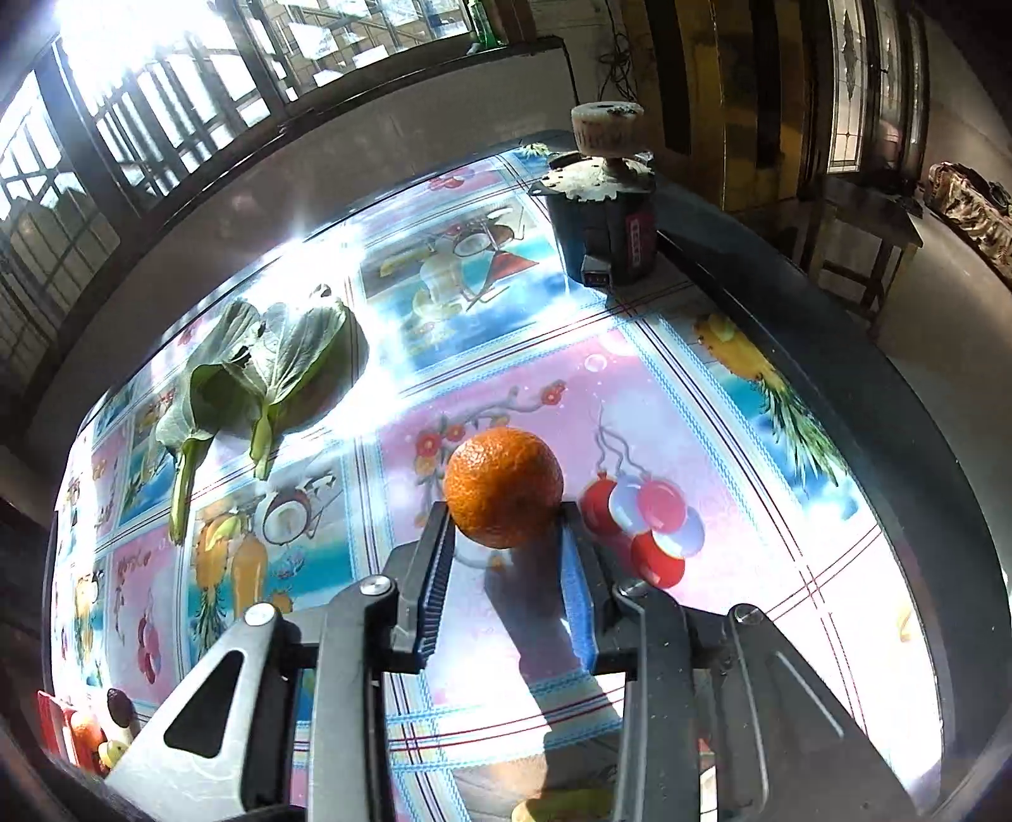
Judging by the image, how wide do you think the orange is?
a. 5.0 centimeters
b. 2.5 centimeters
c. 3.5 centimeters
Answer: c. 3.5 centimeters
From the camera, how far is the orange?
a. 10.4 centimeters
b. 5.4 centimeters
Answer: a. 10.4 centimeters
